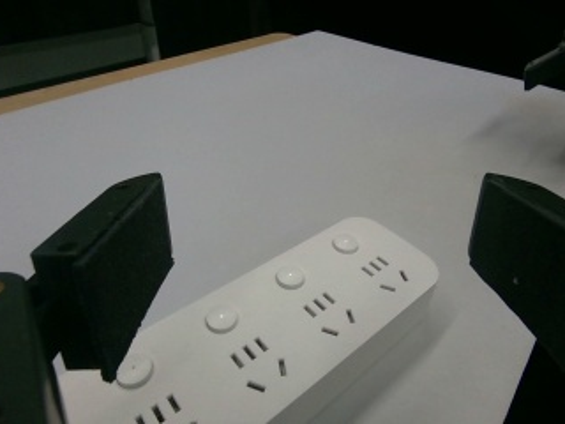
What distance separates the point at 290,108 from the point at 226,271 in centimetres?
27.1

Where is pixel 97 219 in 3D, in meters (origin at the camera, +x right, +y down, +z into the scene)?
(-0.038, 0.002, 0.080)

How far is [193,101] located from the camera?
47.0 cm

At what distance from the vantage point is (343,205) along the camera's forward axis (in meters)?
0.305

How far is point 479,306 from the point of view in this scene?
0.227 meters

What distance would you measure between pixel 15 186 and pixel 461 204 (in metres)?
0.367

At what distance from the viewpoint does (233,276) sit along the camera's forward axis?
0.244 m

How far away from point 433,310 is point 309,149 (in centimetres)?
20.4

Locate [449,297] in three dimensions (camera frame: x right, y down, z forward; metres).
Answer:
(0.103, 0.053, 0.233)

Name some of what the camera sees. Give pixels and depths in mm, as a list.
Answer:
- strip [290,325]: 179 mm

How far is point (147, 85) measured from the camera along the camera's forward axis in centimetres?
50.9

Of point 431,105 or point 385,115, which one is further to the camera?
point 431,105

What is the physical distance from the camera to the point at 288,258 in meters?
0.213

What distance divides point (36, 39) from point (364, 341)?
1.783 meters

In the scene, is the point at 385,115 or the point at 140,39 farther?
the point at 140,39

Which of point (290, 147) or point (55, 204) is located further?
point (290, 147)

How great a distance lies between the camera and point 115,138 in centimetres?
39.0

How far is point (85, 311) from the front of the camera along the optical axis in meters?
0.070
